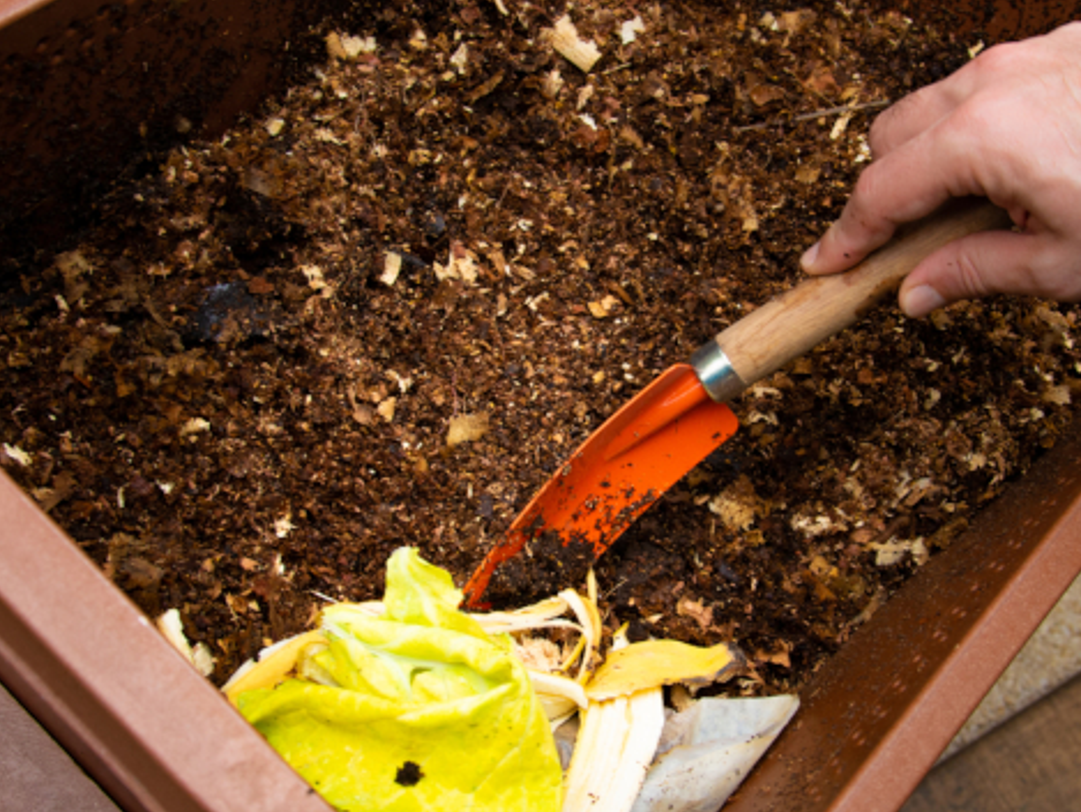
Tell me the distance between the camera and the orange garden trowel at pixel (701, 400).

39.5 centimeters

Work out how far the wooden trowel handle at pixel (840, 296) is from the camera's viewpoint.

36.1 centimeters

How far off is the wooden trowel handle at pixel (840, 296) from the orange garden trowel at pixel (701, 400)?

6.1 centimeters

